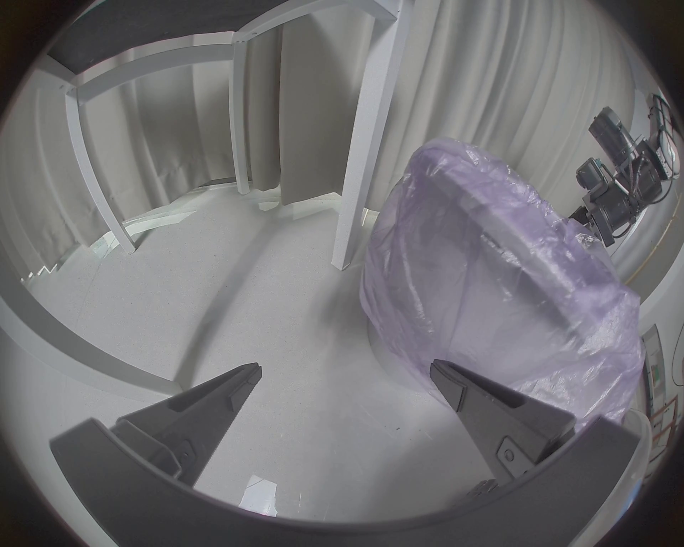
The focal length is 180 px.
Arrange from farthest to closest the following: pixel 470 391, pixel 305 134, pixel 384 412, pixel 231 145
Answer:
pixel 231 145, pixel 305 134, pixel 384 412, pixel 470 391

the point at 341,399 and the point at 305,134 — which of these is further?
the point at 305,134

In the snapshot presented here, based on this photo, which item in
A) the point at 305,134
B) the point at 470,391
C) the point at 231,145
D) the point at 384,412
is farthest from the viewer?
the point at 231,145

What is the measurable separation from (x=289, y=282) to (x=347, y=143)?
34.1 cm

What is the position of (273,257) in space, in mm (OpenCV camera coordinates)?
(-127, -32, 338)

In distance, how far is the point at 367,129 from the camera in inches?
6.44

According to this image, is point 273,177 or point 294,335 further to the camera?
point 273,177

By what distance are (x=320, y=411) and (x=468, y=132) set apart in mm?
612

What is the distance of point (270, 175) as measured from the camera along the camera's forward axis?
16.23 inches

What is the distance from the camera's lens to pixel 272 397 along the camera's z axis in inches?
7.92

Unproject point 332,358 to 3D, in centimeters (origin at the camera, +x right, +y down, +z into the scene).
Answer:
(-1.2, 11.7, 24.4)

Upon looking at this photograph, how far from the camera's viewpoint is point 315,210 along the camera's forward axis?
18.02 inches

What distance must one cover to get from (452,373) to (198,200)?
2.107 feet

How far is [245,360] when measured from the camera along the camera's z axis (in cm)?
22.5

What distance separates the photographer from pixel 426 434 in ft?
0.624

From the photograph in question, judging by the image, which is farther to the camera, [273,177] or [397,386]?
[273,177]

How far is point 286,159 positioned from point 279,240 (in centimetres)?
16.8

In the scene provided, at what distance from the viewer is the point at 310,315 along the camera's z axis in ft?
0.915

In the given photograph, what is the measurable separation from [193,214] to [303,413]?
51.5 cm

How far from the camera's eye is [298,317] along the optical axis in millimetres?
273

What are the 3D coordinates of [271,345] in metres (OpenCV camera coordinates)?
(-0.098, 0.101, 0.243)

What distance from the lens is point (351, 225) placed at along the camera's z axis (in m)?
0.258
